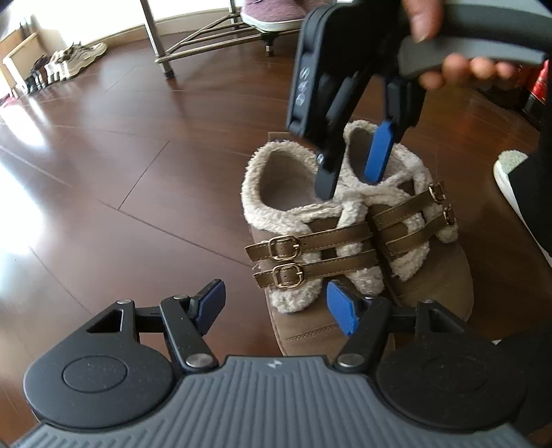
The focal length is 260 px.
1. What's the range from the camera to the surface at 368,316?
~0.084 metres
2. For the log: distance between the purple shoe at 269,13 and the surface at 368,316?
~0.610 metres
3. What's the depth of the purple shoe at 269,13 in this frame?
~0.430 metres
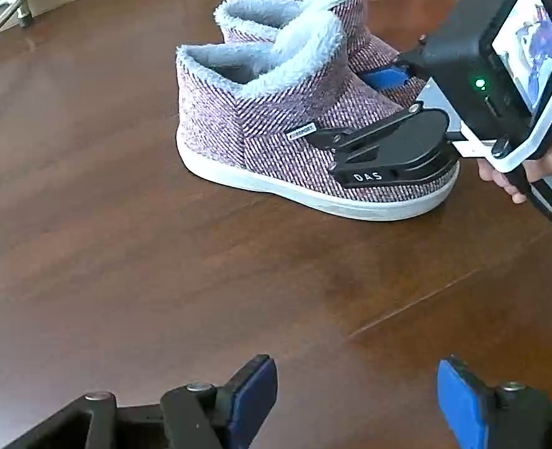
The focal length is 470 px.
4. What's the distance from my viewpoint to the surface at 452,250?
~0.353 metres
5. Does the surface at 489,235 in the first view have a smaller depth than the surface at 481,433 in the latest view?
No
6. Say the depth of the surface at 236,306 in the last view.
~0.332 metres
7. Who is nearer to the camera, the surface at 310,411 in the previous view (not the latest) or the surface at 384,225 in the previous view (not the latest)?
The surface at 310,411 in the previous view (not the latest)
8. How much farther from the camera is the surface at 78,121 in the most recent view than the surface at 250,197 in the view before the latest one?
0.267 metres
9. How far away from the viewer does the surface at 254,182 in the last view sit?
~0.376 metres
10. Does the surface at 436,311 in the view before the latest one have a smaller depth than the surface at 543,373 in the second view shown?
Yes
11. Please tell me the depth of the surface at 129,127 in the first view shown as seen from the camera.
~0.436 metres
